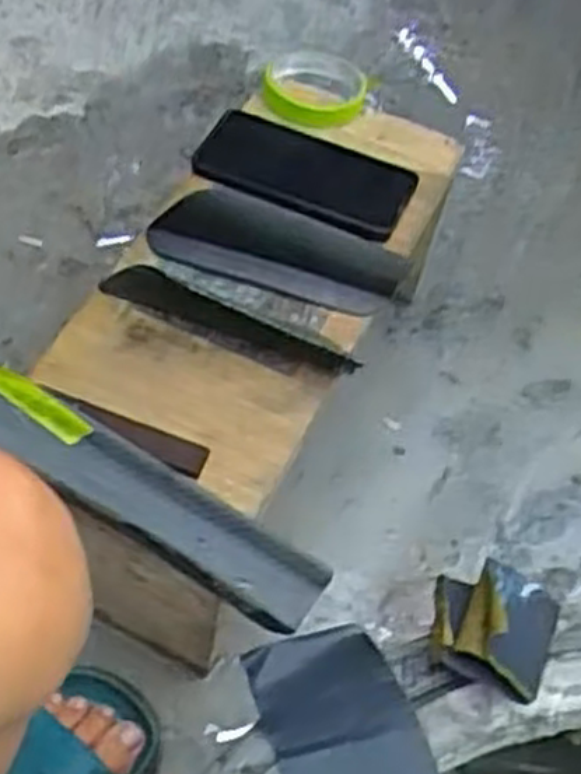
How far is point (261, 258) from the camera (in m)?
0.728
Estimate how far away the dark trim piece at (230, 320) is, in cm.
70.4
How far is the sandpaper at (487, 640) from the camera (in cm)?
52.7
